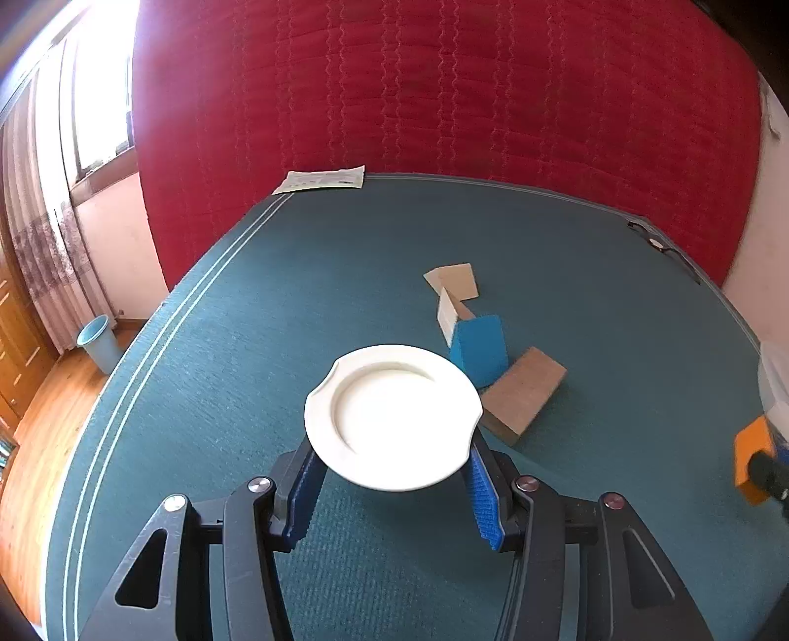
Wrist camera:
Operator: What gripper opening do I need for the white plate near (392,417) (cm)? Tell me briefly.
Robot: I'd estimate 6.2 cm.
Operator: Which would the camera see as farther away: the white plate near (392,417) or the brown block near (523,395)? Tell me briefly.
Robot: The brown block lies farther out.
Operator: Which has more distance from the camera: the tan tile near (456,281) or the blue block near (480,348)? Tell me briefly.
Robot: The tan tile is the farther one.
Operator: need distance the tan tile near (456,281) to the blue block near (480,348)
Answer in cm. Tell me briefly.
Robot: 7.5 cm
